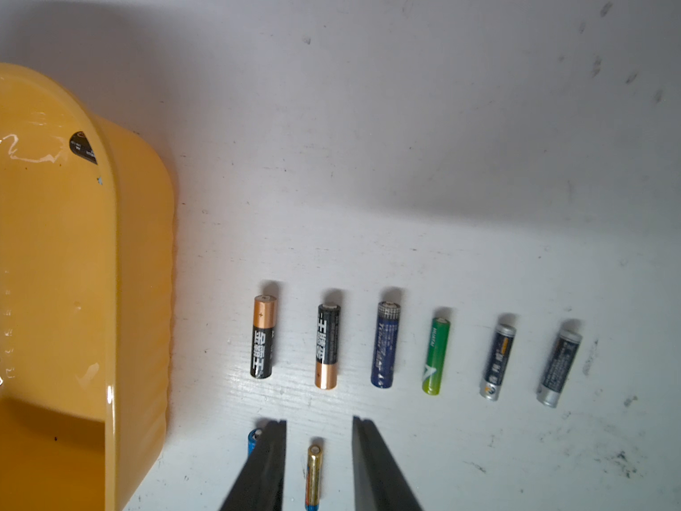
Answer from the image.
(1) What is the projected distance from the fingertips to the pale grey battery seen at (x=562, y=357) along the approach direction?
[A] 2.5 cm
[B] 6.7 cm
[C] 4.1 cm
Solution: B
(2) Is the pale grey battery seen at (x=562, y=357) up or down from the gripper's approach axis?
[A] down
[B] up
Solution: A
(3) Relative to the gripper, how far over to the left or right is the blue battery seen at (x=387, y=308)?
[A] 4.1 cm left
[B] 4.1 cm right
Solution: B
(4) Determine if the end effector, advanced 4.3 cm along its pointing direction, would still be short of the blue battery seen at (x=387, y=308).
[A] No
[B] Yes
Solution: B
